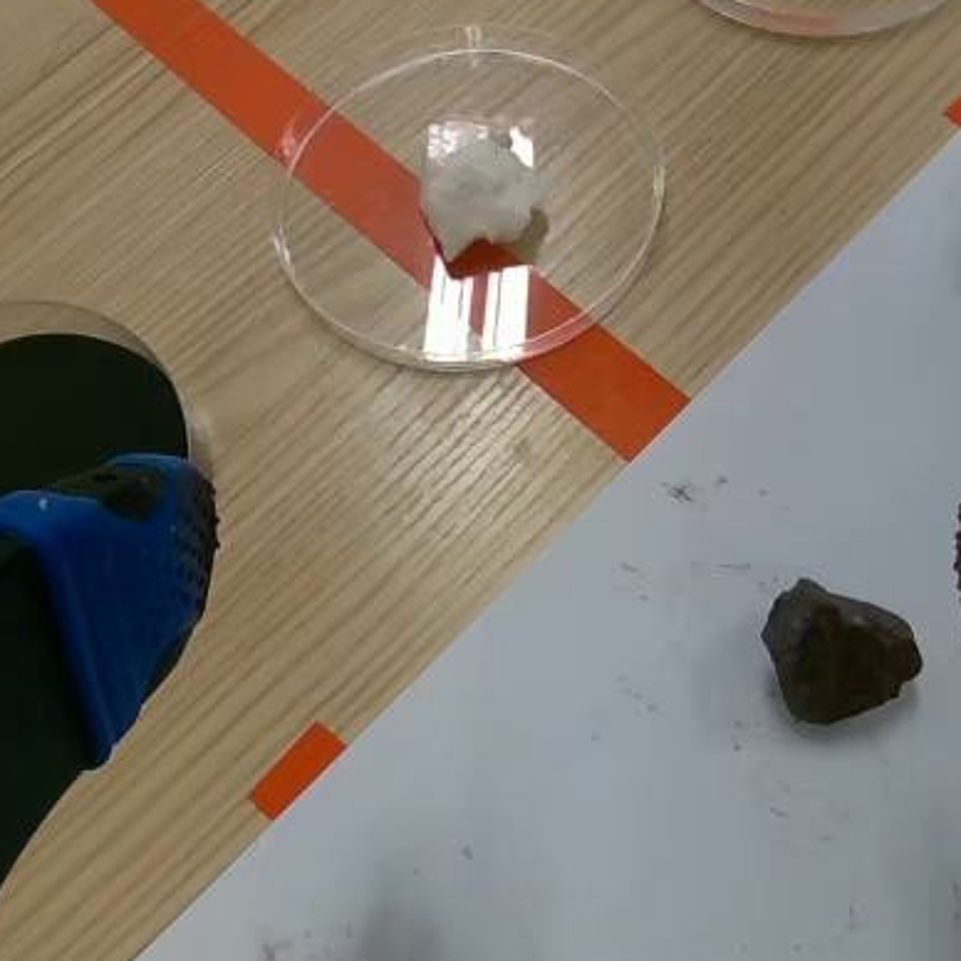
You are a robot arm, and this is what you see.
Edge to edge, how wide is the dark rock at (843,655)? Tell me briefly. 2.3 centimeters wide.
What depth does the camera see the white paper at (627,873) at? Tell me briefly. The depth is 17.6 centimeters.
What's the range from the camera to the dark rock at (843,655)? Tell me briefly. 16.7 centimeters, roughly.
